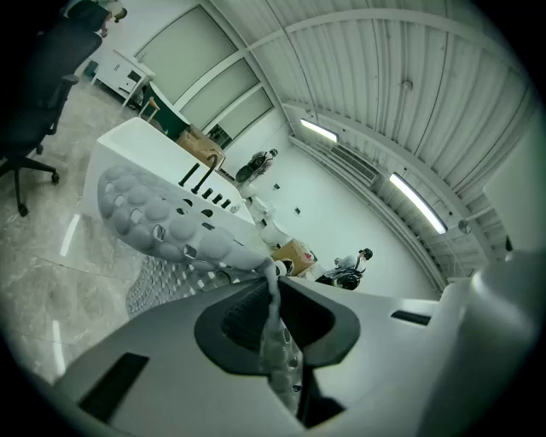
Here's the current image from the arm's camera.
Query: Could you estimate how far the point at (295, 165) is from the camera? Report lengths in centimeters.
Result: That's 399.1cm.
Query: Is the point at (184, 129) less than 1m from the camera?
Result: no
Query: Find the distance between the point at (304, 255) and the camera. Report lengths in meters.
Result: 2.343m.
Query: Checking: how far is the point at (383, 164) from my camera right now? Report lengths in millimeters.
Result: That's 1909mm.
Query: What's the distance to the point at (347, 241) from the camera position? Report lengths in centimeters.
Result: I'd say 272.8cm.
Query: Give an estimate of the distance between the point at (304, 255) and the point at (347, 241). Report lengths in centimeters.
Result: Approximately 120.3cm.
